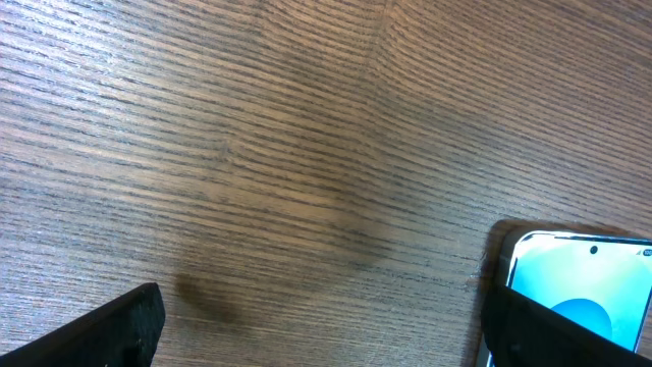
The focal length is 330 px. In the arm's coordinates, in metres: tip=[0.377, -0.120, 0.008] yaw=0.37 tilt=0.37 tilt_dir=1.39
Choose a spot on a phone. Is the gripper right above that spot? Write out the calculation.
Phone: at (578, 271)
Where the gripper would land: (311, 272)
Offset right in the picture ~ 0.105 m
Offset up in the picture ~ -0.004 m
Picture right, in the arm's axes = (cos(yaw), sin(yaw)) = (cos(0.37), sin(0.37)) = (0.932, 0.362)
Picture up, in the arm's axes = (-sin(yaw), cos(yaw)) = (-0.362, 0.932)
Move = offset right * picture right + offset up * picture up = 0.105 * (0.932, 0.362) + (-0.004) * (-0.362, 0.932) = (0.099, 0.034) m
New position = tip + move = (0.377, -0.120) + (0.099, 0.034) = (0.476, -0.086) m
Distance to move = sqrt(0.099**2 + 0.034**2) = 0.105 m
Lined up (within 0.02 m)? 0.105 >= 0.02, so no
